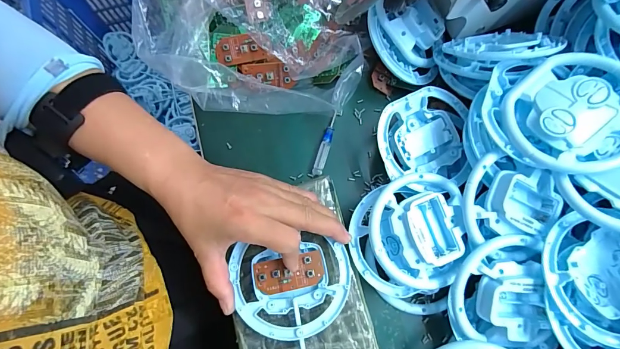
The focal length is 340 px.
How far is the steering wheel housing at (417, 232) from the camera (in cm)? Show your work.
Opposite edges: (418, 173), (418, 290)
Actual size ~ 10.7 cm
Apparent size = 290 - 173 = 117 px
Distance from the camera = focal length * actual size / apparent size = 340 * 10.7 / 117 = 31.1 cm
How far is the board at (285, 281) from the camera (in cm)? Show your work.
Opposite edges: (254, 281), (323, 265)
Actual size ~ 6.3 cm
Apparent size = sqrt((323 - 254)**2 + (281 - 265)**2) = 71 px
Distance from the camera = focal length * actual size / apparent size = 340 * 6.3 / 71 = 30.2 cm
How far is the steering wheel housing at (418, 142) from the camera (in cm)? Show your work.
Opposite edges: (424, 86), (424, 172)
Actual size ~ 8.5 cm
Apparent size = 172 - 86 = 86 px
Distance from the camera = focal length * actual size / apparent size = 340 * 8.5 / 86 = 33.6 cm
